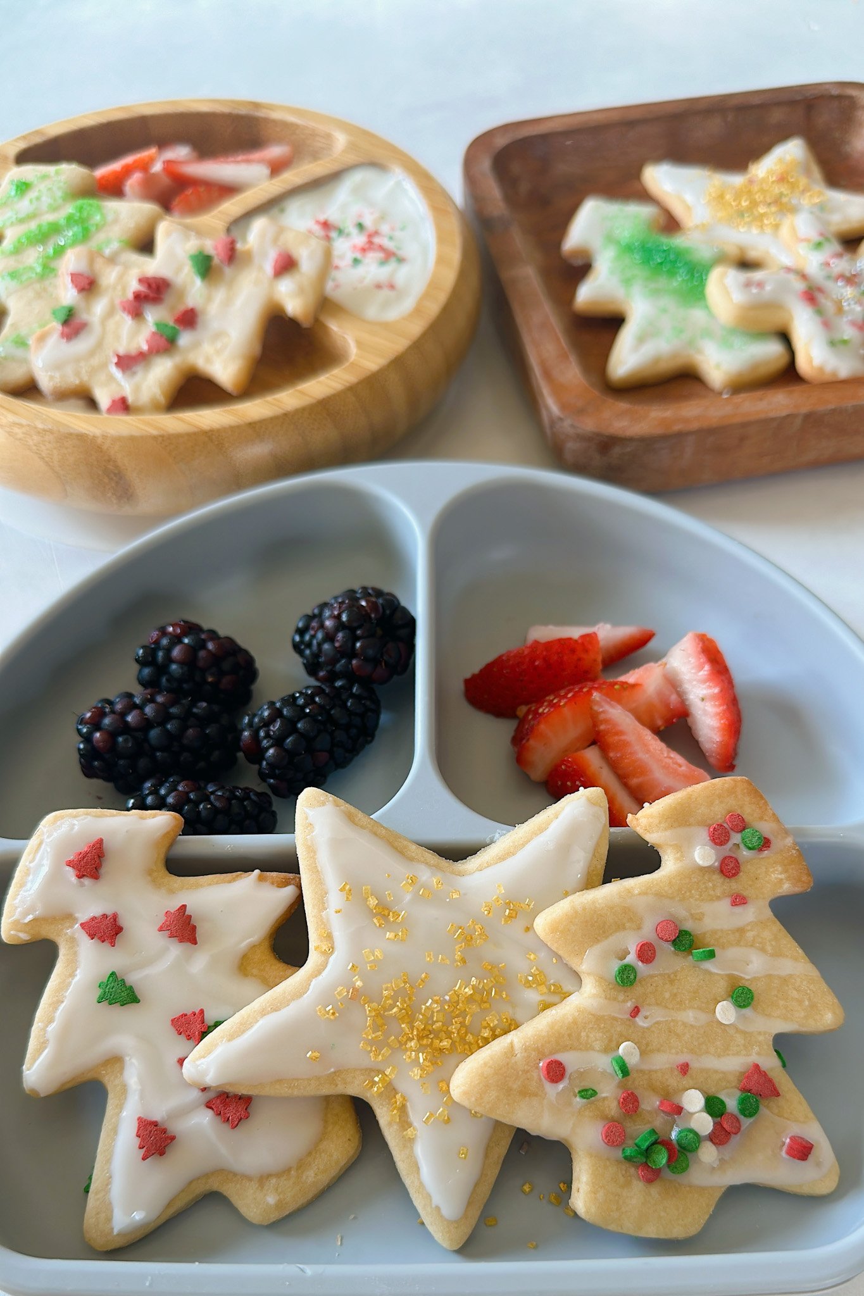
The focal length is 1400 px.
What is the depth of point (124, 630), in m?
0.332
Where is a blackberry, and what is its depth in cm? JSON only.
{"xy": [154, 739], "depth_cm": 29.7}
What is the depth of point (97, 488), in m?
0.340
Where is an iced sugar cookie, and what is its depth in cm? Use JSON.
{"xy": [413, 986], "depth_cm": 25.8}
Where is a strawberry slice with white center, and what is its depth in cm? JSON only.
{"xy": [575, 721], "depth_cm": 30.4}
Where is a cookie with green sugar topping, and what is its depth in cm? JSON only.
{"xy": [659, 301], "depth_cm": 37.4}
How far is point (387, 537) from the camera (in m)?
0.343
